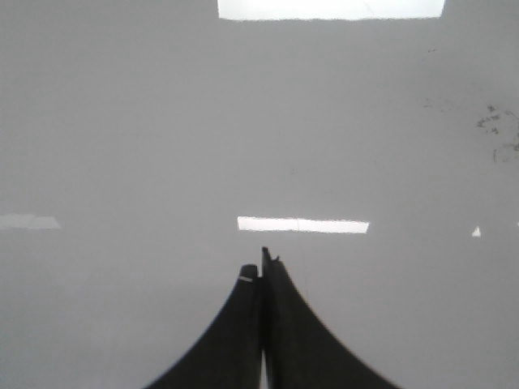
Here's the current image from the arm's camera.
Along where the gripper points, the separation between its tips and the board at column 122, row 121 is 28.8 cm.
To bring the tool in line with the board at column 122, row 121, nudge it left.
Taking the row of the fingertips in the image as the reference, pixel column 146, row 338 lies below it.
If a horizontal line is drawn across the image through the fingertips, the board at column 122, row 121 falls above it.
